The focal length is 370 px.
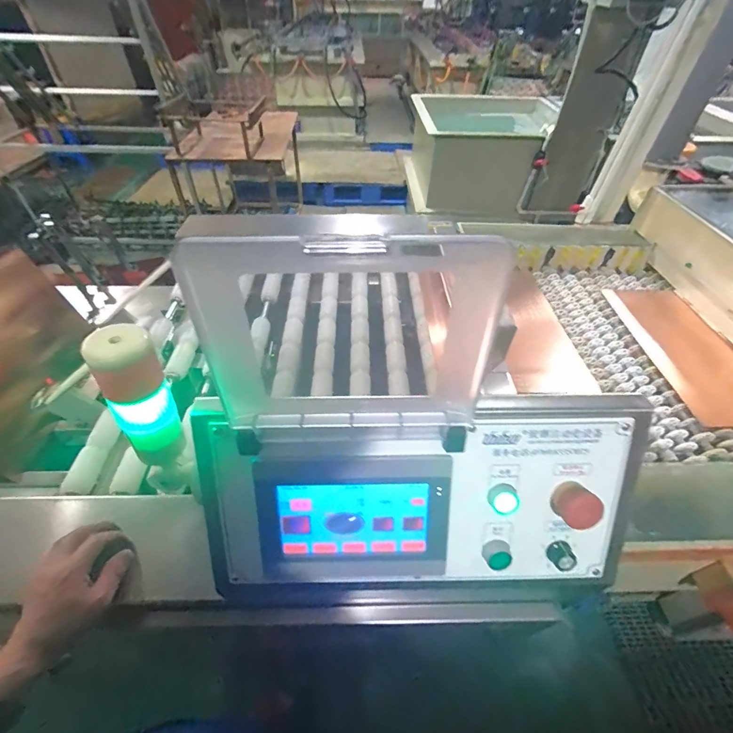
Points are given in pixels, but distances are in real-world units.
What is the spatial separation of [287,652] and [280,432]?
1.155m

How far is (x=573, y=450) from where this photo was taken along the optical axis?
377mm

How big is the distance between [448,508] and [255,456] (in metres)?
0.204

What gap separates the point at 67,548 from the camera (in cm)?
45.8

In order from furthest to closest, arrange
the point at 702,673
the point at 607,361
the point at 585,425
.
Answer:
the point at 702,673
the point at 607,361
the point at 585,425

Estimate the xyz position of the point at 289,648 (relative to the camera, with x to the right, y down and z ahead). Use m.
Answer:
(-0.240, 0.872, 1.147)

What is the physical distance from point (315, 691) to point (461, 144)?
246.6cm

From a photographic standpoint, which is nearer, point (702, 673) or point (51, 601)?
point (51, 601)

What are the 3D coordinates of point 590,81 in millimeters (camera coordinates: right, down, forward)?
(989, -1260, 1638)

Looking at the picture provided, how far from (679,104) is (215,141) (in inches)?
91.06

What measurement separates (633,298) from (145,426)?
1.198 metres

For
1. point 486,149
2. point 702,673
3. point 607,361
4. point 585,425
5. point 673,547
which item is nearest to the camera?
point 585,425

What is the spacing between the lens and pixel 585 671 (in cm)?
122.8

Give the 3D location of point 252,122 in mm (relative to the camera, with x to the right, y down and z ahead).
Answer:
(-565, -1211, 1835)

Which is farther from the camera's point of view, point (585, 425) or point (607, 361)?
point (607, 361)

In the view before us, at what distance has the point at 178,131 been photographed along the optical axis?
6.687 feet

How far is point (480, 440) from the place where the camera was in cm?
37.0

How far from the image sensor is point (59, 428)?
904 mm

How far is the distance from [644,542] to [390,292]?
0.701 m

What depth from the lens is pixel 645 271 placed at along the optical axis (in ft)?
3.500

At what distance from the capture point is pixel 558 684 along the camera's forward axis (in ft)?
4.087

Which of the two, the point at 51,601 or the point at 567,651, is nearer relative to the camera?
the point at 51,601

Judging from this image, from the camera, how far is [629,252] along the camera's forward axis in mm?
1067
